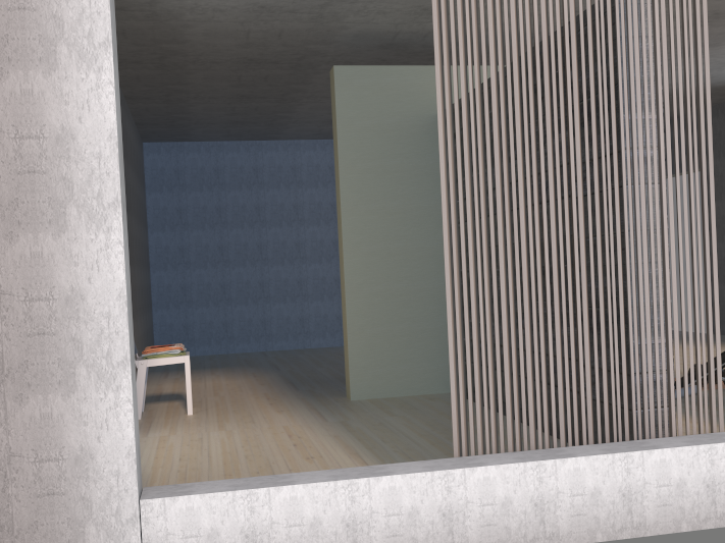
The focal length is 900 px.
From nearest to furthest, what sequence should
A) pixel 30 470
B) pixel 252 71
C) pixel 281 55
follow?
pixel 30 470, pixel 281 55, pixel 252 71

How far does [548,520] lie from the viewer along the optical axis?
3125mm

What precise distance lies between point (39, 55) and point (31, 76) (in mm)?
71

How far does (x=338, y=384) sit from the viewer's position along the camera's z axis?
785 cm

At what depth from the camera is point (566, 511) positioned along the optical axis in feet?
10.3

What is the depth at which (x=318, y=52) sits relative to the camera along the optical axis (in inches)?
292

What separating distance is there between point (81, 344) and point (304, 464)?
1955 millimetres

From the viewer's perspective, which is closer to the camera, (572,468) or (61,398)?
(61,398)

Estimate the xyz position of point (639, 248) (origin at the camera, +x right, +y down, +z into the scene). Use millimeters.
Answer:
(1060, -90, 3420)

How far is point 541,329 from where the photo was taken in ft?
11.0

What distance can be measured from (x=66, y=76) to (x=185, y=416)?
397cm

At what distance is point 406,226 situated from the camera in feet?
22.6

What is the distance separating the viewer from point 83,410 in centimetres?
285

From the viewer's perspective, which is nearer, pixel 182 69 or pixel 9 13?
pixel 9 13

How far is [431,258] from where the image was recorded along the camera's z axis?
6.92 m

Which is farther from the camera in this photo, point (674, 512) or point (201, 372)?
point (201, 372)

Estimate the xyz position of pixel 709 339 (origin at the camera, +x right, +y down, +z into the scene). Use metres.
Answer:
(1.36, 0.27, 3.48)

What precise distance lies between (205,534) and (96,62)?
5.04 ft

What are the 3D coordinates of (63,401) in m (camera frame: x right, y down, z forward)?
(-0.93, 0.41, 2.84)

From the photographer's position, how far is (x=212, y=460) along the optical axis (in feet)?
15.7

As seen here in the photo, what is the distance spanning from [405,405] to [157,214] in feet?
20.7

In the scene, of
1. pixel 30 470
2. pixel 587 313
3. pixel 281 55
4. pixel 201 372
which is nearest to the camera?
pixel 30 470

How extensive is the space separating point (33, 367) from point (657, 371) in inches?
88.0
